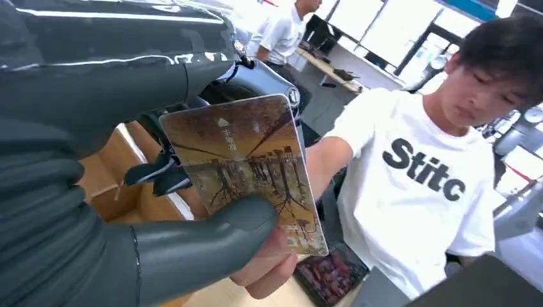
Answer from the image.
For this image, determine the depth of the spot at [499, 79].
About 49.4 centimeters from the camera.
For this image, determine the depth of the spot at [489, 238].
About 68.5 centimeters from the camera.
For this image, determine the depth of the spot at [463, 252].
About 69.7 centimeters from the camera.
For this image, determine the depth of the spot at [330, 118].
About 258.7 centimeters from the camera.
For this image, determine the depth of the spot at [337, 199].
About 75.4 centimeters from the camera.
